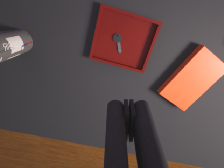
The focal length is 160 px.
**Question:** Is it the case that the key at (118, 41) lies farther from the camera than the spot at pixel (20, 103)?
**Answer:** No

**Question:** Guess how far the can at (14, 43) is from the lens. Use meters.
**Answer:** Around 0.303m

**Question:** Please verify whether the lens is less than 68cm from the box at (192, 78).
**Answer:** Yes

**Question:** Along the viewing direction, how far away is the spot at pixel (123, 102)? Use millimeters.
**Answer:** Around 444mm

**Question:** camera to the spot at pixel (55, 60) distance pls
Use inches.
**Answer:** Around 15.6in

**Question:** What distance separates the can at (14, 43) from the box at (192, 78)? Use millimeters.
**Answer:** Around 410mm

